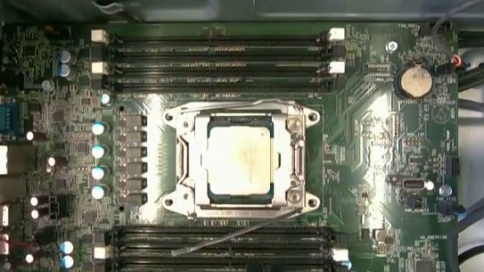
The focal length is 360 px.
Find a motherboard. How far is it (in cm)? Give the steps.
Position in the image: (178, 136)
Opposite edges: (25, 188), (456, 178)
Size in the image = √((456 − 25)² + (188 − 178)²) = 431 px
Actual size ≈ 28.6 cm
Depth = focal length × actual size / size in the image = 360 × 28.6 / 431 = 23.9 cm
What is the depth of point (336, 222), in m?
0.232
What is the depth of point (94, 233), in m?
0.217
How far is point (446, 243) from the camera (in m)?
0.231
